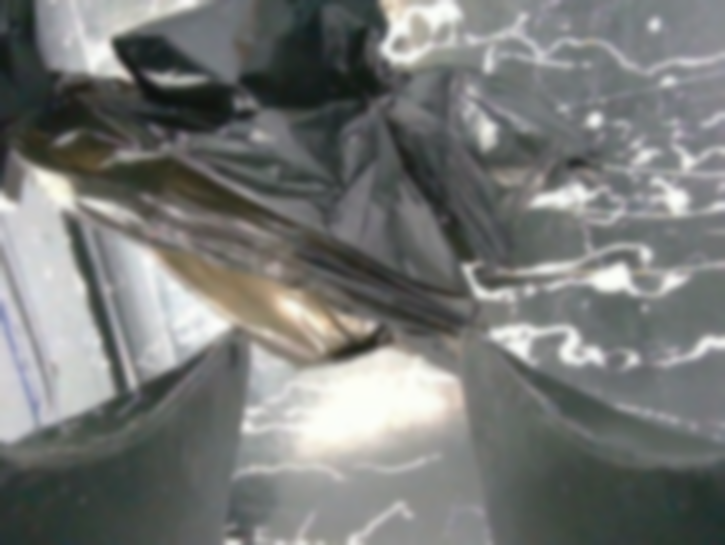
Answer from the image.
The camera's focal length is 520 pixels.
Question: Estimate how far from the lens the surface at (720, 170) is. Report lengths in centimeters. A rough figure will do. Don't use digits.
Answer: Twenty-five centimetres.

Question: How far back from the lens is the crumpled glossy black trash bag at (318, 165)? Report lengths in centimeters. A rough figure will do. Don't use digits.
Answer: Eighteen centimetres.

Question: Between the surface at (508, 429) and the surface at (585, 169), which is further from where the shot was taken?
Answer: The surface at (585, 169).

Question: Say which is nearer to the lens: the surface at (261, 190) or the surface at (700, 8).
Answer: The surface at (261, 190).

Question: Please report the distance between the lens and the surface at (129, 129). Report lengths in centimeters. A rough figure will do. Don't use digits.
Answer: Seventeen centimetres.

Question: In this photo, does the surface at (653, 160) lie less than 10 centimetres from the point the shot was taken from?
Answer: Nope.

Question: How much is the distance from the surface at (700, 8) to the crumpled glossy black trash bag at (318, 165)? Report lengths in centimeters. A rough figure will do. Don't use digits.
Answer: Twenty centimetres.

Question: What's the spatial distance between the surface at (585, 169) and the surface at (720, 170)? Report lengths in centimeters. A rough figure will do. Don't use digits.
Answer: Six centimetres.

